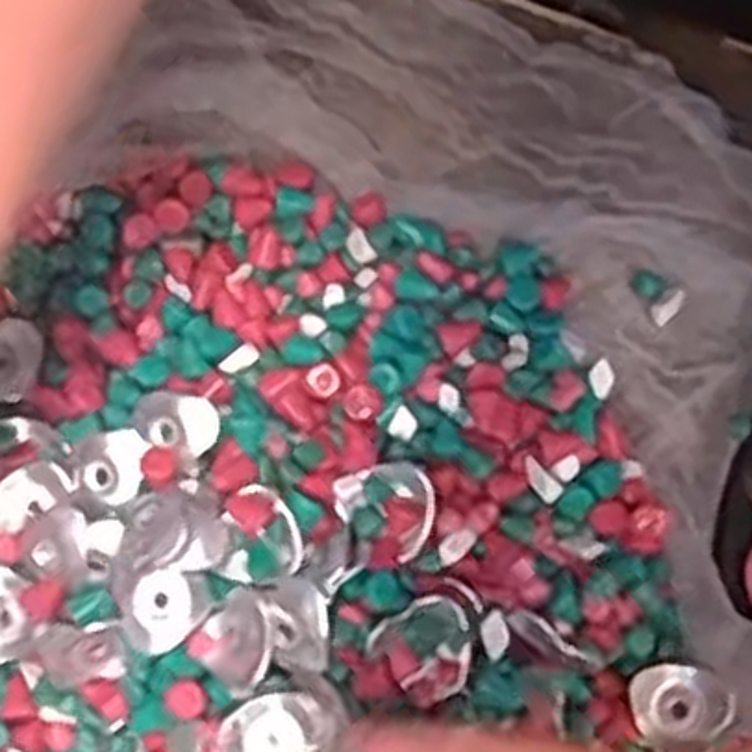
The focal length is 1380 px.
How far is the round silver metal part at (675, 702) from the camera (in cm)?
50.3
